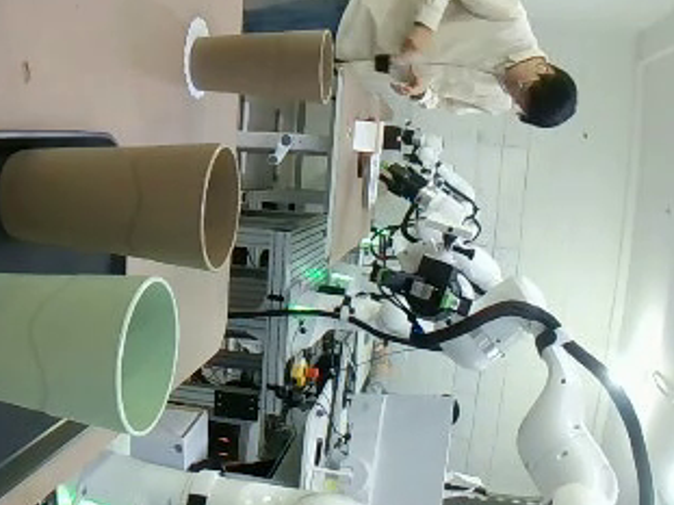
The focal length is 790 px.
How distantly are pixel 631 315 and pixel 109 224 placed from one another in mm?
4681

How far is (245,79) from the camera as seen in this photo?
875 millimetres

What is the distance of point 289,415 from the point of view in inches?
103.24

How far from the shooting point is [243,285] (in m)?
2.637

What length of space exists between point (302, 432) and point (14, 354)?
7.346 feet

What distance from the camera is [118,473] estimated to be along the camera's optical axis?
99.7 cm

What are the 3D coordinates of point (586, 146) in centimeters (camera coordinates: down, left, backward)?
(-69.4, -160.0, -485.8)

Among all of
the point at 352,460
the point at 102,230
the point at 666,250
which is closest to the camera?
the point at 102,230

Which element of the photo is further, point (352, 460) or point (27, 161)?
point (352, 460)

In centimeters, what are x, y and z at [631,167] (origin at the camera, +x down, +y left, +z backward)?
(-57.0, -191.4, -486.1)

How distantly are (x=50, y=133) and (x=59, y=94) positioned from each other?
0.057 metres

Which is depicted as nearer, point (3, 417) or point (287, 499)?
point (3, 417)

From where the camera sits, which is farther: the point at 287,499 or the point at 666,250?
the point at 666,250

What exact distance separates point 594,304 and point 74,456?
467.3 cm

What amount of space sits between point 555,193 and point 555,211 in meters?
0.109

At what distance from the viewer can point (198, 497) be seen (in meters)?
0.985

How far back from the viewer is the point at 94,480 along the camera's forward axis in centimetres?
98.8

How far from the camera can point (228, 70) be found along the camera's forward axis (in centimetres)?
87.6

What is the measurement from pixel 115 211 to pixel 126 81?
28.1cm

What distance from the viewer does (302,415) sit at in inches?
101.49

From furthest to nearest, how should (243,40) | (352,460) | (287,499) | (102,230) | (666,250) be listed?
(666,250) > (352,460) > (287,499) > (243,40) > (102,230)

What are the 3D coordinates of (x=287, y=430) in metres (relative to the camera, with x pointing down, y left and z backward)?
(0.633, 0.172, -2.755)

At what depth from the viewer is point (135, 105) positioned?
2.451 feet
